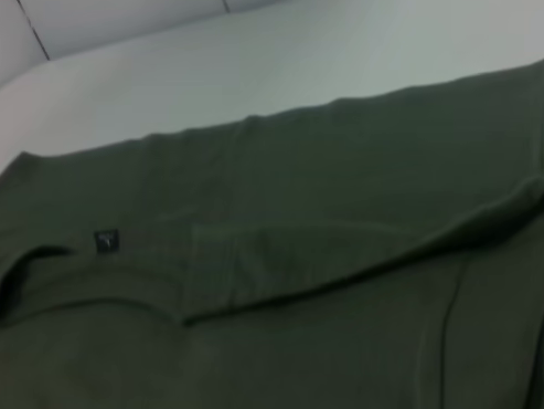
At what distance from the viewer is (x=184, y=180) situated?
53.8cm

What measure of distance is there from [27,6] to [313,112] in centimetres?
80.0

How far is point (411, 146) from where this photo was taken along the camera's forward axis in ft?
1.50

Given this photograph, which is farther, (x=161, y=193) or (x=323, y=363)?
(x=161, y=193)

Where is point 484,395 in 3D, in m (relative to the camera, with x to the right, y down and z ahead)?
(0.080, 0.072, 0.254)

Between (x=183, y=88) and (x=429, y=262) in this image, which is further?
(x=183, y=88)

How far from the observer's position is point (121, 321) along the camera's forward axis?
1.273 ft

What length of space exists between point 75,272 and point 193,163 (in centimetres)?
14.8

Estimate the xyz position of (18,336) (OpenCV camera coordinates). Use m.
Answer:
(-0.154, 0.080, 0.413)

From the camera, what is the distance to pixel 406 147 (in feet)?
1.50

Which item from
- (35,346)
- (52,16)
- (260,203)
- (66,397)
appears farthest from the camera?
(52,16)

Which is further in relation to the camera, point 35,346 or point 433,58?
point 433,58

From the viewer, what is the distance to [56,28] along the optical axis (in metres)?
1.17

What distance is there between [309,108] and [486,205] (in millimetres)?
257

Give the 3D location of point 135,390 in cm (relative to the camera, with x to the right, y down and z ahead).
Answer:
(-6.7, 9.1, 32.9)

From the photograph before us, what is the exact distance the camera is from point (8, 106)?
1.00m

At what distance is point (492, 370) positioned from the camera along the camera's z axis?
10.33 inches

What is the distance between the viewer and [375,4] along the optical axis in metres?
0.80

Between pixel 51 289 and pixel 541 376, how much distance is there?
318 millimetres

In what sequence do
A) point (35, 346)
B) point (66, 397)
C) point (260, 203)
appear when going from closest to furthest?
1. point (66, 397)
2. point (35, 346)
3. point (260, 203)

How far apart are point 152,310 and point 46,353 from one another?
0.06m

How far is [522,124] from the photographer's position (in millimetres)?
429

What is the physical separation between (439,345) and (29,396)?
8.45 inches
